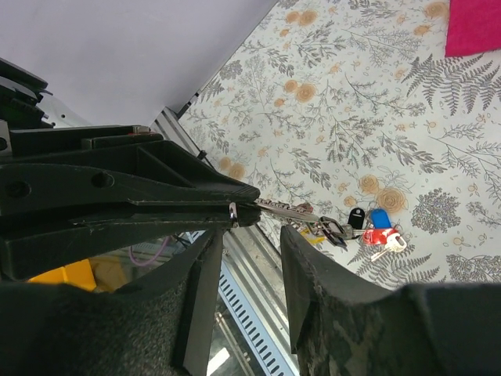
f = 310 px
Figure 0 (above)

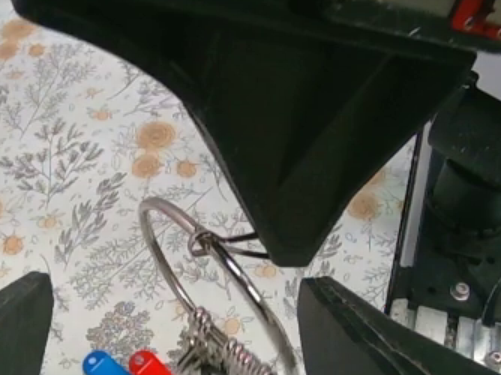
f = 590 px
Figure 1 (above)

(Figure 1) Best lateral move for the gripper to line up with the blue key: left.
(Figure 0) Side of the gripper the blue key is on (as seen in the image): right
